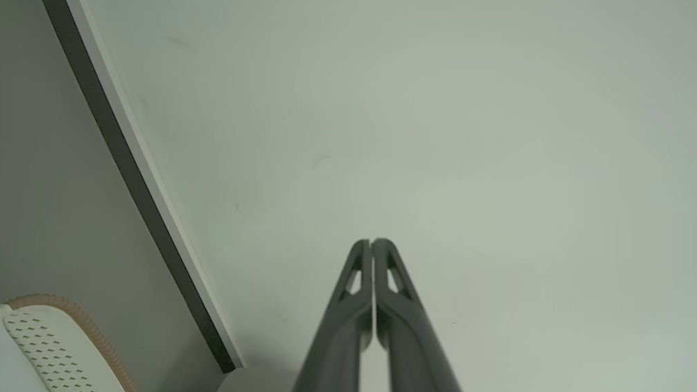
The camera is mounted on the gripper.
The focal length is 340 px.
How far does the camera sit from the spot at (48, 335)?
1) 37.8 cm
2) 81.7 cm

1) 37.8 cm

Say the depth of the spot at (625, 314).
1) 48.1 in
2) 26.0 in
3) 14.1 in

2) 26.0 in

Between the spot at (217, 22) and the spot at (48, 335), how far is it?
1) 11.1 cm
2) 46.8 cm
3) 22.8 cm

2) 46.8 cm

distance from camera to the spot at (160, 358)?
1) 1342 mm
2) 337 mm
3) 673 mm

3) 673 mm

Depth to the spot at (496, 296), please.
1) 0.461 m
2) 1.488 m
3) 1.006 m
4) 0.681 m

4) 0.681 m

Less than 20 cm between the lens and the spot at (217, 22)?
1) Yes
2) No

2) No

